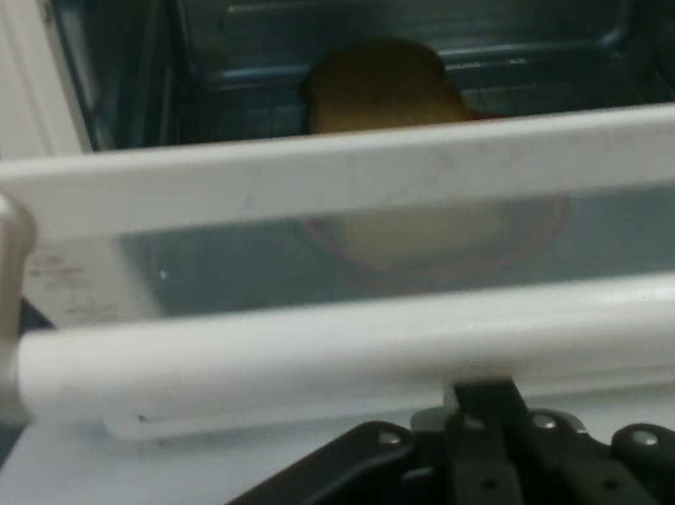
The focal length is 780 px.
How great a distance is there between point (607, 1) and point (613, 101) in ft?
0.284

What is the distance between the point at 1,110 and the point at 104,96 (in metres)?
0.072

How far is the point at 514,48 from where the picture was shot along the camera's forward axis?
0.654m

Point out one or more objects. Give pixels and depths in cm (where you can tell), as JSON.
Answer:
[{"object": "tan block", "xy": [379, 87], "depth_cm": 45.6}, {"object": "white handle bar", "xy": [384, 350]}, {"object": "red bowl", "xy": [529, 237]}]

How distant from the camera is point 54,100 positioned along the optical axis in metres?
0.288

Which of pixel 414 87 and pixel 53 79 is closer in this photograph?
pixel 53 79

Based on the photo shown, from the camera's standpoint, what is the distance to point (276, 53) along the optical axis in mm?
646

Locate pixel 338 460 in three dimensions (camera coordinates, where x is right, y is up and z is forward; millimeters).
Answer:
(0, -33, 125)

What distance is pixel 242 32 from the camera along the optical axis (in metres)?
0.633

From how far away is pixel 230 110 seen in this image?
2.074 feet

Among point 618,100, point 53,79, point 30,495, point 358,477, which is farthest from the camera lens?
point 618,100

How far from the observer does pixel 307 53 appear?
25.56 inches

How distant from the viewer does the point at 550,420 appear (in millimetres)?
139

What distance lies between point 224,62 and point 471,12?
20.6 centimetres

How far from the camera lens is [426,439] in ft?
0.448

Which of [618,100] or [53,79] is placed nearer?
[53,79]

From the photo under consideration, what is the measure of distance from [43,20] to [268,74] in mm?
385

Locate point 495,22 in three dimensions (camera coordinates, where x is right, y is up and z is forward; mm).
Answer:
(130, 190, 648)
